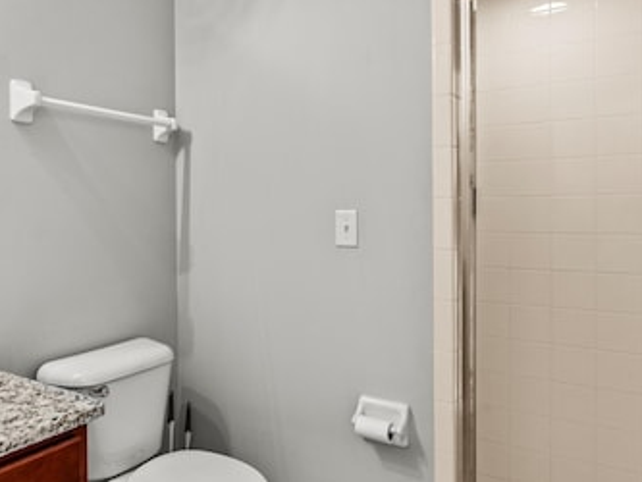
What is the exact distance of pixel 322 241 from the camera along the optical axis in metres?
2.00

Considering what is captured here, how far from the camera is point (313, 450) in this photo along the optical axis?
2065 millimetres

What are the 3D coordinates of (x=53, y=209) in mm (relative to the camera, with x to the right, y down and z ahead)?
(-835, -98, 1734)

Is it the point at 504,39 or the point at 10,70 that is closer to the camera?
the point at 10,70

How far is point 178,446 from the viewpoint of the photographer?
2.27 m

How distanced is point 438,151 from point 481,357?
66 centimetres

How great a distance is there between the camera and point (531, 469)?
7.51 ft

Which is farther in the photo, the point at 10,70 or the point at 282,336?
the point at 282,336

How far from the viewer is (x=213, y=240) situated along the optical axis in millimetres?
2189

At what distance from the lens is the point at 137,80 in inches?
80.4

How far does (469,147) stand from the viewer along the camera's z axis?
6.06ft

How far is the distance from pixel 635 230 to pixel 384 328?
2.88ft

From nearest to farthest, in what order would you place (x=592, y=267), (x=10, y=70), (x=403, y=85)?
(x=10, y=70), (x=403, y=85), (x=592, y=267)

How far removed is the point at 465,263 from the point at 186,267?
1017 mm

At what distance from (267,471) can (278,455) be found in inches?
3.3

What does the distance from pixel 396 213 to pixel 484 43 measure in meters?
0.62

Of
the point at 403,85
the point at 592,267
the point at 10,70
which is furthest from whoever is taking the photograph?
the point at 592,267

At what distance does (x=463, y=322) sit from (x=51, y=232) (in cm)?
127

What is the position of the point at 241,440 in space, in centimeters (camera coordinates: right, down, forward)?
(-30, 72, 218)

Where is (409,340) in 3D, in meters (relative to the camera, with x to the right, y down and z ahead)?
(0.25, 0.30, 1.90)

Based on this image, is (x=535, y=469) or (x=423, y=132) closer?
(x=423, y=132)

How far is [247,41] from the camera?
2072 millimetres

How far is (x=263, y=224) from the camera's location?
2.09 m
